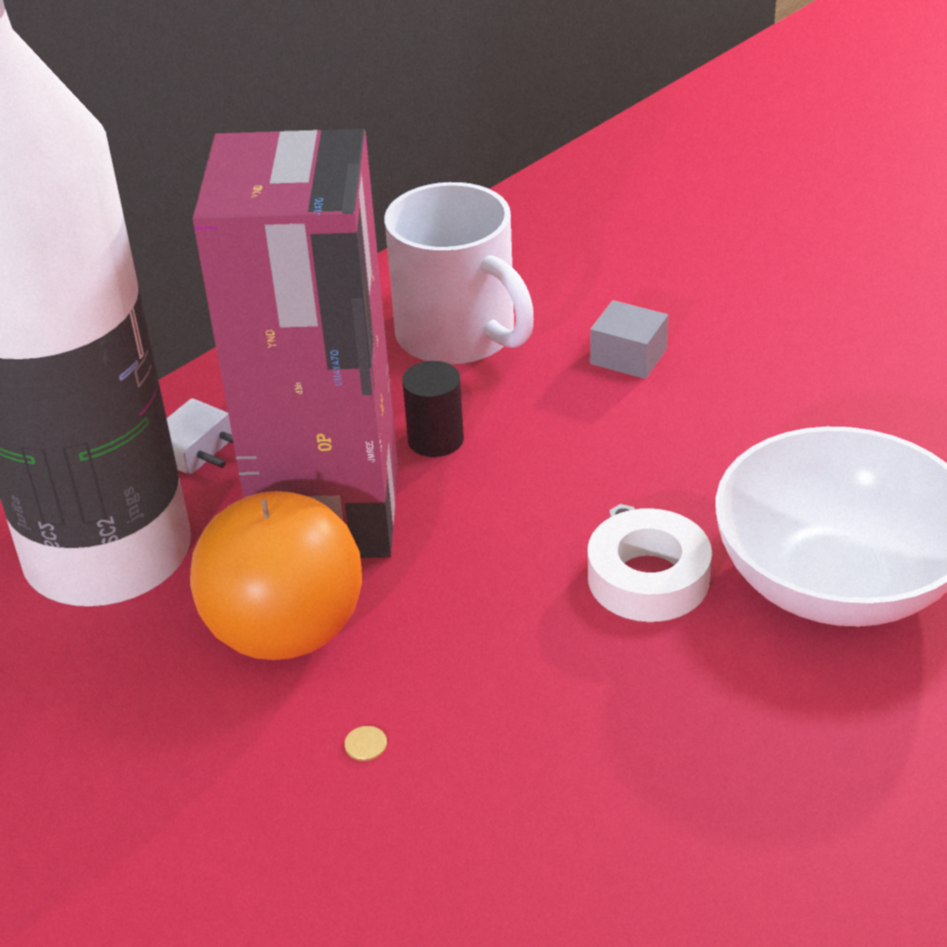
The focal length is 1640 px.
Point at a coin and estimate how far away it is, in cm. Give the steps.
Position in the image: (366, 743)
Edge pixels: (345, 743), (385, 743)
Apparent size = 385 − 345 = 40 px
Physical size ≈ 1.9 cm
Depth = focal length × physical size / apparent size = 1640 × 1.9 / 40 = 77.9 cm
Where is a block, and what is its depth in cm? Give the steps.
Position in the image: (629, 339)
Edge pixels: (590, 329), (666, 349)
Apparent size = √((666 − 590)² + (349 − 329)²) = 79 px
Physical size ≈ 4.8 cm
Depth = focal length × physical size / apparent size = 1640 × 4.8 / 79 = 99.6 cm
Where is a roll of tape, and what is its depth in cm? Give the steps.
Position in the image: (649, 588)
Edge pixels: (588, 564), (710, 564)
Apparent size = 710 − 588 = 122 px
Physical size ≈ 5.9 cm
Depth = focal length × physical size / apparent size = 1640 × 5.9 / 122 = 79.3 cm
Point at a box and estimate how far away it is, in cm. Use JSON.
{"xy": [301, 321], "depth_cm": 74.1}
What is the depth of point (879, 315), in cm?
97.8
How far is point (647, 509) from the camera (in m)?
0.830
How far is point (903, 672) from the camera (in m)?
0.765
